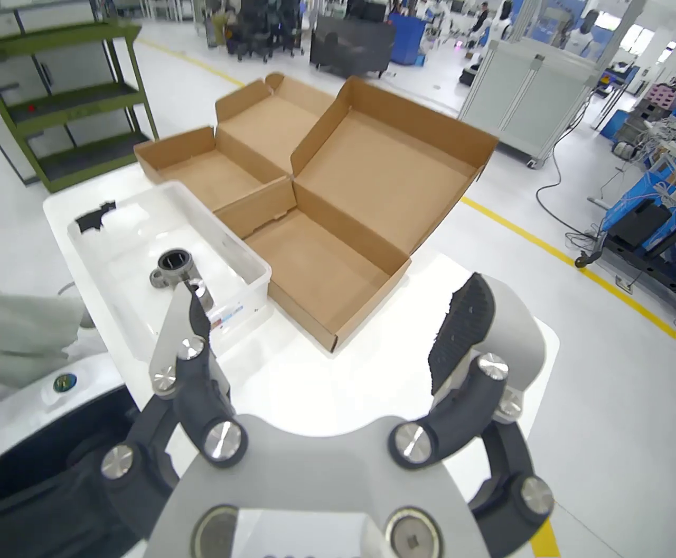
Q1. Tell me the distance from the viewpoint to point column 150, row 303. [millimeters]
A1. About 422 millimeters from the camera.

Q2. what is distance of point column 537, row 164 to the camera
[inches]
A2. That's 92 inches.

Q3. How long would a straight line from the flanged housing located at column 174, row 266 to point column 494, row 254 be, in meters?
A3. approx 1.68 meters

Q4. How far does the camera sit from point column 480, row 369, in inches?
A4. Point column 480, row 369 sits about 3 inches away.

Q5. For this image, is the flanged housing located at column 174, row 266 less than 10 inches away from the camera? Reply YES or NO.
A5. NO

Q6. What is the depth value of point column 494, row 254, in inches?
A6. 60 inches, roughly.

